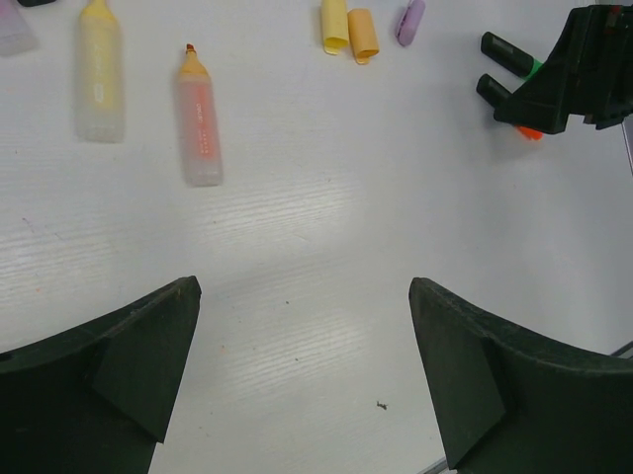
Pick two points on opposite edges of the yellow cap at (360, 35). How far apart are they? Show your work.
Actual size: about 2.3 cm
Edge pixels: (351, 38), (375, 33)
Size in pixels = sqrt((375 - 351)^2 + (38 - 33)^2) = 25 px
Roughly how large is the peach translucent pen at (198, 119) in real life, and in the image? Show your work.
Actual size: about 10.2 cm
Edge pixels: (193, 46), (204, 185)
Size in pixels = sqrt((204 - 193)^2 + (185 - 46)^2) = 139 px
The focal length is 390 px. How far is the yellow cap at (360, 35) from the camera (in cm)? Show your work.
Distance from the camera = focal length * actual size / size in pixels = 390 * 2.3 / 25 = 35.9 cm
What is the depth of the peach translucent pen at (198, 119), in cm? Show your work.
Distance from the camera = focal length * actual size / size in pixels = 390 * 10.2 / 139 = 28.6 cm
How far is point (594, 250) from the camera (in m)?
0.51
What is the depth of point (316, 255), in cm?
31.6
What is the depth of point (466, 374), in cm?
9.5
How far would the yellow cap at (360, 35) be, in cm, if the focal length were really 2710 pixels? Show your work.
Distance from the camera = focal length * actual size / size in pixels = 2710 * 2.3 / 25 = 249.3 cm
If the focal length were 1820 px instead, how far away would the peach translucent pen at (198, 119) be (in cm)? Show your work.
Distance from the camera = focal length * actual size / size in pixels = 1820 * 10.2 / 139 = 133.6 cm
